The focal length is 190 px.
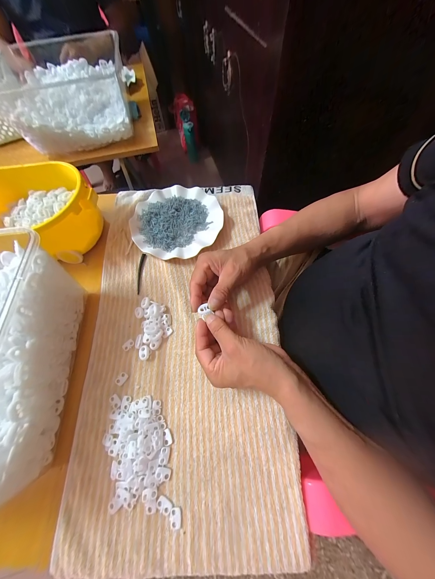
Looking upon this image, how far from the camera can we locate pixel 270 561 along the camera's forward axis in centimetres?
21.0

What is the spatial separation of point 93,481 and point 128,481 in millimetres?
51

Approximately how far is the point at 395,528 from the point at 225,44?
4.564ft

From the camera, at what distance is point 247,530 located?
8.68 inches

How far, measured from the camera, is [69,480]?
0.249m

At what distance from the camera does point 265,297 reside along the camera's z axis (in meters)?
0.338

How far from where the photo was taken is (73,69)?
54.1 cm

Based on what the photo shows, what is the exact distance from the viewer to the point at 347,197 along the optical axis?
1.121 feet

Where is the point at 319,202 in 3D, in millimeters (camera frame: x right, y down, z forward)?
(187, -160, 355)

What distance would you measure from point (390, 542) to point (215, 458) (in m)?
0.176

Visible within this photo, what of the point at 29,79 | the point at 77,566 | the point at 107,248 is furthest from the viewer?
the point at 29,79

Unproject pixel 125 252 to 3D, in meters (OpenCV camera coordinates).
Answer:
(-0.185, -0.074, 0.389)

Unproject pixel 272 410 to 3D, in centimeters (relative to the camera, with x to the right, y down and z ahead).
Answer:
(7.6, 16.7, 26.7)

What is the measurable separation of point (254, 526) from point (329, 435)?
14.3 centimetres

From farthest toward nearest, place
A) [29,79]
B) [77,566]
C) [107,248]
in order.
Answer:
[29,79]
[107,248]
[77,566]

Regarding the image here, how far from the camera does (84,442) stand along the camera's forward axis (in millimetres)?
268

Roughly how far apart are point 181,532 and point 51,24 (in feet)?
4.943

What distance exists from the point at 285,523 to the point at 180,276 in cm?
35.4

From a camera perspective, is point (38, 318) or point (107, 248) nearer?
point (38, 318)

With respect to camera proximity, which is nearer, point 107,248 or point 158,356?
point 158,356

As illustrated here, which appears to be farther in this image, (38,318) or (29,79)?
(29,79)

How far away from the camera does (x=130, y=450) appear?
248 mm

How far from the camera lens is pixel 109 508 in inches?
9.17
